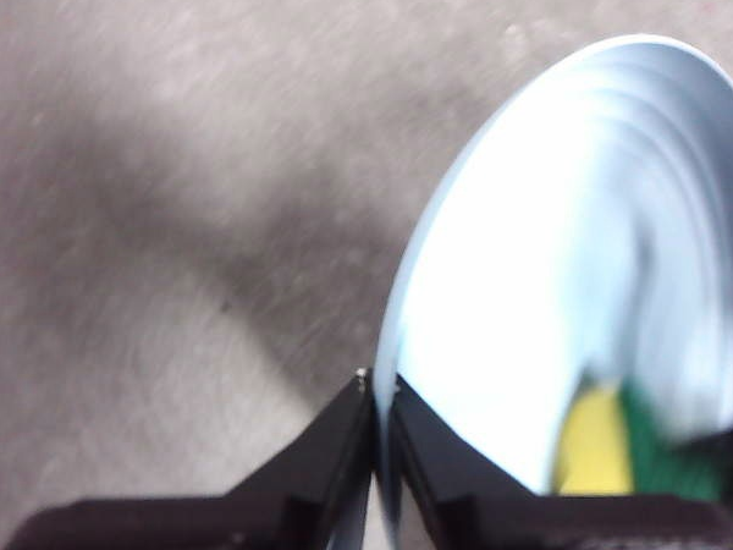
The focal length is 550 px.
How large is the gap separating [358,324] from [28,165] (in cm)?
16.0

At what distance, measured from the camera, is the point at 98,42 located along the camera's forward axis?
26.4 centimetres

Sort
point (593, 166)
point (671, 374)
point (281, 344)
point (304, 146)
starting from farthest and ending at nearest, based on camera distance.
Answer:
point (304, 146), point (281, 344), point (671, 374), point (593, 166)

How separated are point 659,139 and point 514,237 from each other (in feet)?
0.214

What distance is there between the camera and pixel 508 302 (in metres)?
0.162

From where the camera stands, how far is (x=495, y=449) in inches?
6.36

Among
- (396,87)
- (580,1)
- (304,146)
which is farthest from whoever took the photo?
(580,1)

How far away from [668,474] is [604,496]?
6.13 inches

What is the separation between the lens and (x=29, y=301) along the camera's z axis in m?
0.232

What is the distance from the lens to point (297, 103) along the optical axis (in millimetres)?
284

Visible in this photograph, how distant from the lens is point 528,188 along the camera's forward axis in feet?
0.513

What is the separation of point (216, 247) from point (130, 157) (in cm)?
5.7

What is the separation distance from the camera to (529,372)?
171mm

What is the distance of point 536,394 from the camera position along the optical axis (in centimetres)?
17.4

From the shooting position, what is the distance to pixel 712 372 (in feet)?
0.660

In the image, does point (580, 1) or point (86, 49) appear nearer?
point (86, 49)

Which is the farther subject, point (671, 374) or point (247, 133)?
point (247, 133)

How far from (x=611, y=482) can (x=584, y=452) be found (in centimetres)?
1.2

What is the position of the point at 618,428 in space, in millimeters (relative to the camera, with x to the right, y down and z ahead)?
(85, 52, 186)

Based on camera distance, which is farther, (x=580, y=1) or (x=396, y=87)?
(x=580, y=1)

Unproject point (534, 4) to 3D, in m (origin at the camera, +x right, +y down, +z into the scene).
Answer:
(0.103, -0.166, 0.341)

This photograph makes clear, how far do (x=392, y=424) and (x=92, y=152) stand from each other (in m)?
0.211

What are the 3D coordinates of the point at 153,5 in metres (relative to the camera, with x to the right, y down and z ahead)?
(-0.104, -0.132, 0.276)
